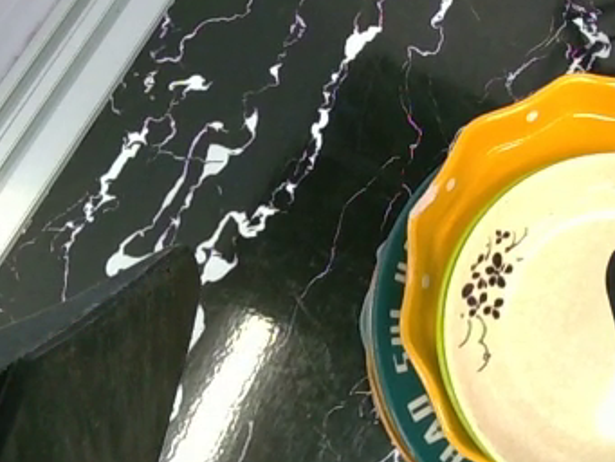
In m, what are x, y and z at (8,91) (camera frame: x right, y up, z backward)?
(-0.177, 0.084, -0.445)

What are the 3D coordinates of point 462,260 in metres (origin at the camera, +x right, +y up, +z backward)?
(0.066, -0.013, -0.295)

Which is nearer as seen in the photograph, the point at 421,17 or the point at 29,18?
the point at 421,17

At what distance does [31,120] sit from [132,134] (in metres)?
0.064

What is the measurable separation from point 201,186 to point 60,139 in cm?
8.7

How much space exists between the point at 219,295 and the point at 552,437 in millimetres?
191

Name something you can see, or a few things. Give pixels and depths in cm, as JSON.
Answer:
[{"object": "teal plate", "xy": [388, 361], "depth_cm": 31.3}]

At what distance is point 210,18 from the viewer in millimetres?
427

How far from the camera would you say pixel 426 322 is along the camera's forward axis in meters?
0.303

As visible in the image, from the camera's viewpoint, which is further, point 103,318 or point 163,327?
point 163,327

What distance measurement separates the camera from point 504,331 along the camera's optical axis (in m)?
0.300

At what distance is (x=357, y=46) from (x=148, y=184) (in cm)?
14.5

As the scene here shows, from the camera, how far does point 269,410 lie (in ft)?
1.255

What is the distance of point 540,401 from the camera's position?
294mm

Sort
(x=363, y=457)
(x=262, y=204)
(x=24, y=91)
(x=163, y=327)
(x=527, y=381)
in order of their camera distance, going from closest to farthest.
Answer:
(x=163, y=327) → (x=527, y=381) → (x=363, y=457) → (x=262, y=204) → (x=24, y=91)

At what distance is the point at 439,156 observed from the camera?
0.400 meters

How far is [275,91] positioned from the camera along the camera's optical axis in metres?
0.415

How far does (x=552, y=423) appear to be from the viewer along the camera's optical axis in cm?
29.1
